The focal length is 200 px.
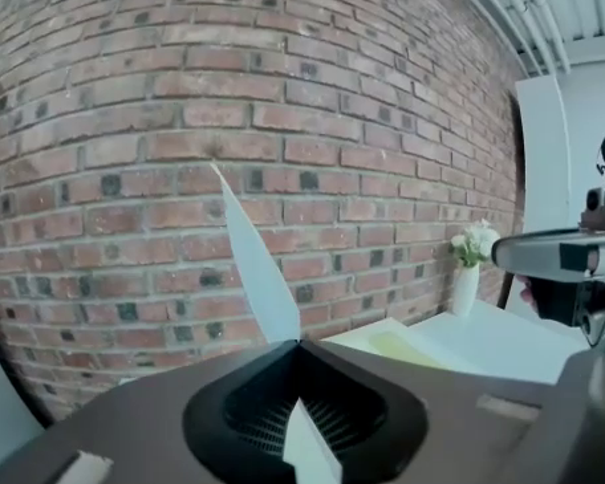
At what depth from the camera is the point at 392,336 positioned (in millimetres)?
441

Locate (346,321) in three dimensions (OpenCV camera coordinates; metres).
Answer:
(0.113, 0.203, 0.483)

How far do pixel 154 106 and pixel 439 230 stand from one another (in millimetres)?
779

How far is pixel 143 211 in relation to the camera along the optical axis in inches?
11.48

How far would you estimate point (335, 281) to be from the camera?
0.45 m

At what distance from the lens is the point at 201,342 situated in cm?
36.2

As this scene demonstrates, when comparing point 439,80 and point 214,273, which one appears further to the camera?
point 439,80

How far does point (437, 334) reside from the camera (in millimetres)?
508

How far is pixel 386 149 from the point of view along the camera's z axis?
441 millimetres

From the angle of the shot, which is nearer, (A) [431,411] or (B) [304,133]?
(A) [431,411]

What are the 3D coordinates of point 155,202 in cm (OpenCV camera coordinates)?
(-25.1, -7.0, 29.7)

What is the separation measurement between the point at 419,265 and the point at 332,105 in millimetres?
495

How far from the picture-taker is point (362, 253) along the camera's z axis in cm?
46.4

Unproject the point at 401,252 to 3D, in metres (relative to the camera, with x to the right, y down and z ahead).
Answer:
(0.269, 0.028, 0.513)

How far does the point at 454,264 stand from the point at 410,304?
0.836 feet

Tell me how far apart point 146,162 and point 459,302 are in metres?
0.93

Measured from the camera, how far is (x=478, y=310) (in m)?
0.60

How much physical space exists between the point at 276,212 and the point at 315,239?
0.10m

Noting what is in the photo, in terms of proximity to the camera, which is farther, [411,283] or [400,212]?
[411,283]

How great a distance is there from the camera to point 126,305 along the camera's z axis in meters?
0.30

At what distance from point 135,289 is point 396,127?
0.68 m

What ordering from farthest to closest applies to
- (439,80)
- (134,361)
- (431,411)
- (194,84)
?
(439,80) → (134,361) → (194,84) → (431,411)

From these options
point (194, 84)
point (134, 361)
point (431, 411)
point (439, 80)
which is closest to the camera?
point (431, 411)
